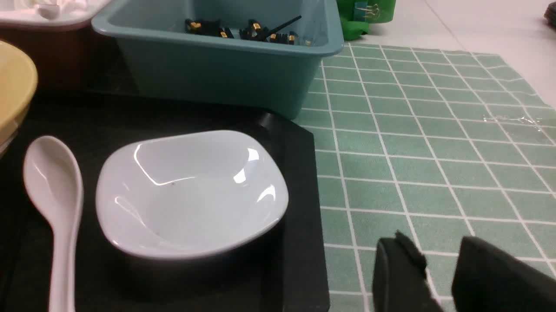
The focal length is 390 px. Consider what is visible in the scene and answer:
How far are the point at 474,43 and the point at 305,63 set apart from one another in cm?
42.4

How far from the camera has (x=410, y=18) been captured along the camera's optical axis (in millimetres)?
732

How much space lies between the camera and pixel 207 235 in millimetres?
284

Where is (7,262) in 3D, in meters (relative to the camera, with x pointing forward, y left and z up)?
(0.257, 0.182, -0.065)

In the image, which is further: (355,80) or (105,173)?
(355,80)

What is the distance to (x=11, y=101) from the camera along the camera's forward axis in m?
0.249

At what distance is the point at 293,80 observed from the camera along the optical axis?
387mm

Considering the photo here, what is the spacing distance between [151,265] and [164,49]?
0.196 m

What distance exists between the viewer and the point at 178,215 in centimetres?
29.7

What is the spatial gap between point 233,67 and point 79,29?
0.150 metres

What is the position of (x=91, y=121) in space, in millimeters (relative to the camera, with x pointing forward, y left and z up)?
(387, 191, 41)

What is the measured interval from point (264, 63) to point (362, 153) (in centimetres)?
13.0

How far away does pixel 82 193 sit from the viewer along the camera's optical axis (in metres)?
0.288

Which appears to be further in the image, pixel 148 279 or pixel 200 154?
pixel 200 154

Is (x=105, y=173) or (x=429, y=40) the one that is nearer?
(x=105, y=173)

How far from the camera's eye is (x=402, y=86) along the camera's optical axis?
0.516 metres

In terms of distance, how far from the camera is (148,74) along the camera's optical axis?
1.259ft

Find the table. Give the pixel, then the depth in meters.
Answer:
(412, 173), 0.374 meters

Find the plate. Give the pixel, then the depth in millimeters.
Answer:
(190, 194), 313 millimeters
